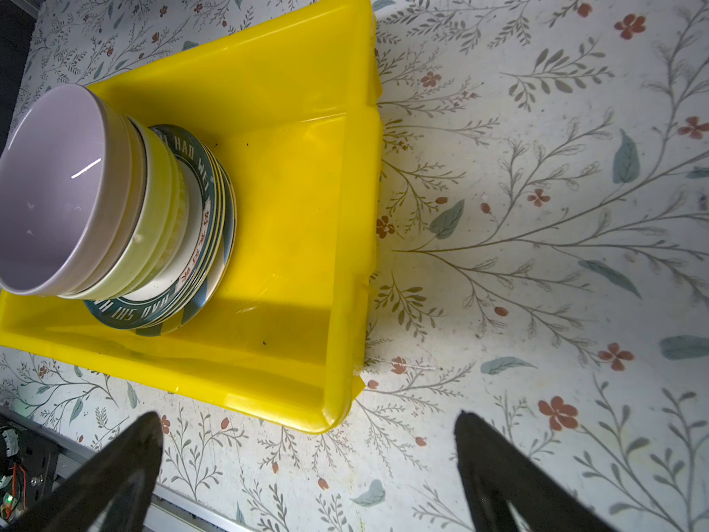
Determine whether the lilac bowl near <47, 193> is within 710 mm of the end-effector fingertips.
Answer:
yes
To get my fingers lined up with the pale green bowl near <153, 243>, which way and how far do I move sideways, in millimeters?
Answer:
left 122 mm
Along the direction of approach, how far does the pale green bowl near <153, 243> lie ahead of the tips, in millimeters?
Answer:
about 155 mm
